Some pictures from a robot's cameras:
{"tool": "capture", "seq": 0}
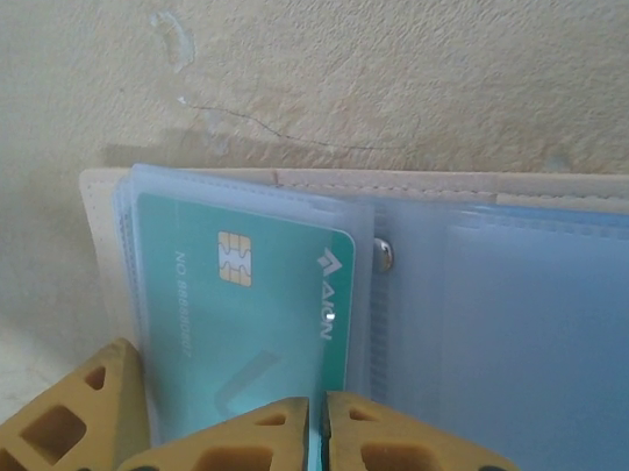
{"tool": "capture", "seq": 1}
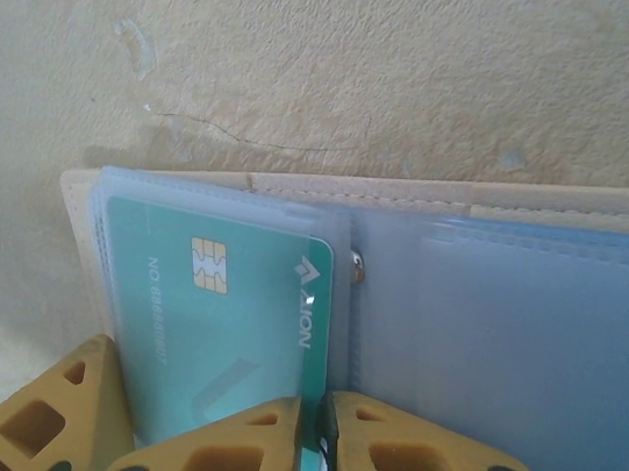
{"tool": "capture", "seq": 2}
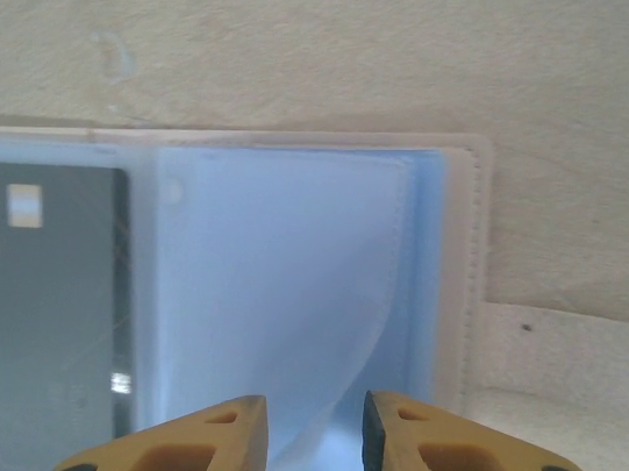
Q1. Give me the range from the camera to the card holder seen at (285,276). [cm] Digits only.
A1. 11.6

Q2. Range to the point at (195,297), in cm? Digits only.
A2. 12.0

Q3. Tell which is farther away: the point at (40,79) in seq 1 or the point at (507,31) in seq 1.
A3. point at (40,79) in seq 1

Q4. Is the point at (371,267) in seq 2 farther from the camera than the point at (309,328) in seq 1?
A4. yes

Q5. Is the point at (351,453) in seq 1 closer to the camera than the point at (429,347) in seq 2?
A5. yes

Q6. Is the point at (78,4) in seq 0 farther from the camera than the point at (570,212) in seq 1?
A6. yes

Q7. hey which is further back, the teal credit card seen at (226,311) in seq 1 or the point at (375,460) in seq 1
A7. teal credit card seen at (226,311) in seq 1

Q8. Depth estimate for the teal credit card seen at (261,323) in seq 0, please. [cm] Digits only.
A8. 9.6

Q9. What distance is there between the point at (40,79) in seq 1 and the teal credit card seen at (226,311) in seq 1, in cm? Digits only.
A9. 8.8

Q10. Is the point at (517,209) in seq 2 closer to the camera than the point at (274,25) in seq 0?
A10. no

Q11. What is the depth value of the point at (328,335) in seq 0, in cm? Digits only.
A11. 8.9

